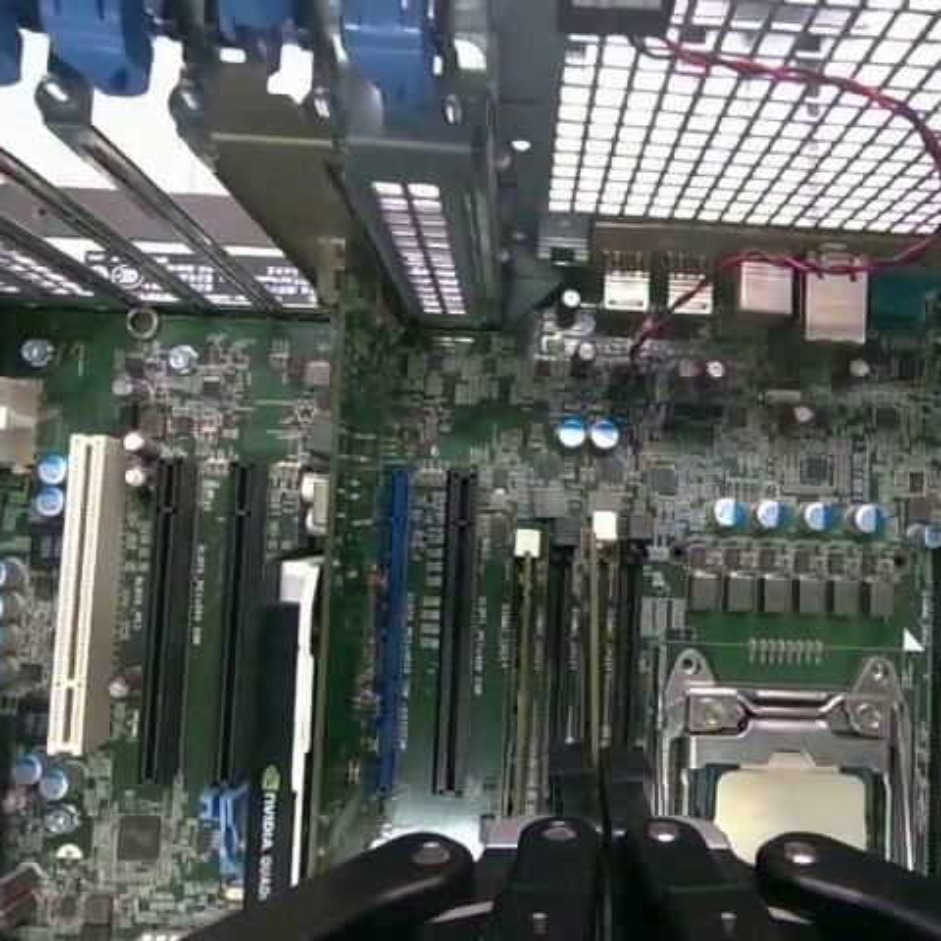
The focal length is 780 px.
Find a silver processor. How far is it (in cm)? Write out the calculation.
Position in the image: (785, 800)
Edges: (715, 812), (867, 796)
Apparent span = sqrt((867 - 715)^2 + (812 - 796)^2) = 153 px
Actual span: about 4.4 cm
Depth = focal length * actual span / apparent span = 780 * 4.4 / 153 = 22.4 cm
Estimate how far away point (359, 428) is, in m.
0.170
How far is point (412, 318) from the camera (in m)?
0.221
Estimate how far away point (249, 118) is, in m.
0.120
